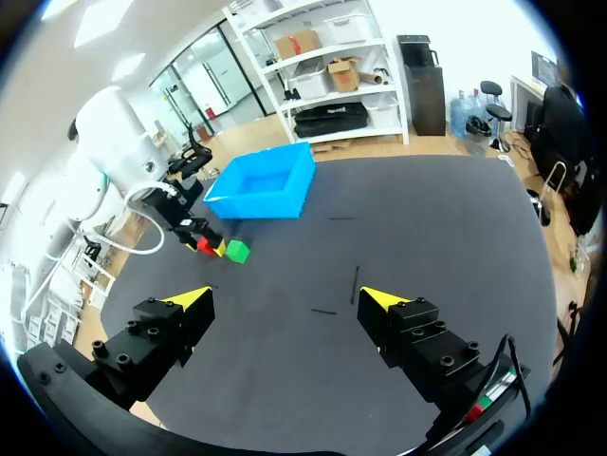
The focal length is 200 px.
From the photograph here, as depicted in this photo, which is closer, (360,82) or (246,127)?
(360,82)

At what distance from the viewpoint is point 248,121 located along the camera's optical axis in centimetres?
361.5

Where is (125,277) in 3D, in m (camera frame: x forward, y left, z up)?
(0.512, 0.596, -0.202)

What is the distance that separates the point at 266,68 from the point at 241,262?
5.419ft

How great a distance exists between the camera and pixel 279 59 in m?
1.281

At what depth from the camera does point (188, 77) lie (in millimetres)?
2919

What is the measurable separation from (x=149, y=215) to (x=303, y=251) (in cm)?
29.2

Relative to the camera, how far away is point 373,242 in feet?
0.952

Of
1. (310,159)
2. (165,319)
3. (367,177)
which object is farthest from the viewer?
(310,159)

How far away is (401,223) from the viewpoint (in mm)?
289

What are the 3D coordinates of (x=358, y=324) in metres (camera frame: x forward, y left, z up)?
(0.222, -0.083, -0.131)

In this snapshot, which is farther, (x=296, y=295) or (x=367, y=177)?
(x=367, y=177)

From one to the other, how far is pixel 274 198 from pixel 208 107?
4.278 metres

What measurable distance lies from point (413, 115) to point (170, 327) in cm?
208.4

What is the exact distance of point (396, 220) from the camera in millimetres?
296

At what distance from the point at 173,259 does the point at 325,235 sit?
399 mm

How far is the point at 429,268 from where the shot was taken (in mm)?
225

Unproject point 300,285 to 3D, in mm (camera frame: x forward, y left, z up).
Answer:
(292, -12, -97)

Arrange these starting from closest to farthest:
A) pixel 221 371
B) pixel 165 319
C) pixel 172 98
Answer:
1. pixel 165 319
2. pixel 221 371
3. pixel 172 98

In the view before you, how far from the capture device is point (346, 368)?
0.617ft

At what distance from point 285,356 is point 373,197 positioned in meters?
0.301

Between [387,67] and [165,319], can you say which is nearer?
[165,319]

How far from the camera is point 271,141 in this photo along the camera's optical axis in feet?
8.068
